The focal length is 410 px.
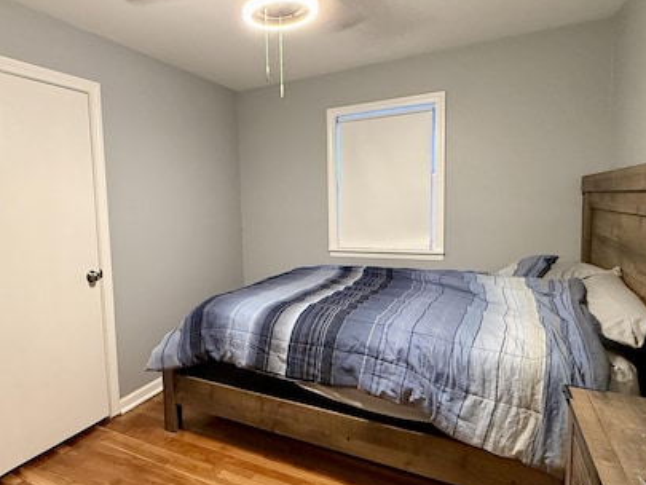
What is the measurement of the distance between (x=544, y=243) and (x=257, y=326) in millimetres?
2176

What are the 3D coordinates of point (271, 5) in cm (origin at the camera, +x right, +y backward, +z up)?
(-24, -176, 103)

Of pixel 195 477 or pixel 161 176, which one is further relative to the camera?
pixel 161 176

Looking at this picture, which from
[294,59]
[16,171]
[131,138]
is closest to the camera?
[16,171]

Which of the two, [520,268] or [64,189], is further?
[520,268]

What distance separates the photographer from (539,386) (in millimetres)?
1601

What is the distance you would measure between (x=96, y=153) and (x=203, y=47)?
3.39 ft

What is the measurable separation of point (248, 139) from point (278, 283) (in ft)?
5.52

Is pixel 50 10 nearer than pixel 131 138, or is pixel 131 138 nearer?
pixel 50 10

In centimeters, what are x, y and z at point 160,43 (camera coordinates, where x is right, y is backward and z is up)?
(-108, -254, 130)

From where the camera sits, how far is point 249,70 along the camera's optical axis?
10.7ft

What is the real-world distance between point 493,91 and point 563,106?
0.43 metres

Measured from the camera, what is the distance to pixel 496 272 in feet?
10.8

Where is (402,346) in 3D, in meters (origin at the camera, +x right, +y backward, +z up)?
(0.31, -1.80, -0.43)

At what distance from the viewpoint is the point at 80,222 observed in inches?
87.2

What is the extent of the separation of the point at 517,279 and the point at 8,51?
118 inches

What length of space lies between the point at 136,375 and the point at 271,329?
4.44 ft

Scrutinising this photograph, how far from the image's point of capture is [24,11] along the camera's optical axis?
190 cm

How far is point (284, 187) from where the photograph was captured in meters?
3.75

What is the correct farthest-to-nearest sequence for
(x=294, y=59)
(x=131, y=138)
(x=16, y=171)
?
(x=294, y=59) > (x=131, y=138) > (x=16, y=171)

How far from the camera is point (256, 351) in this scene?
2.01 metres

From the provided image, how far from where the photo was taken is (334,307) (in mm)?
2193

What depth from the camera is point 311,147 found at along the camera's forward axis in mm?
3632
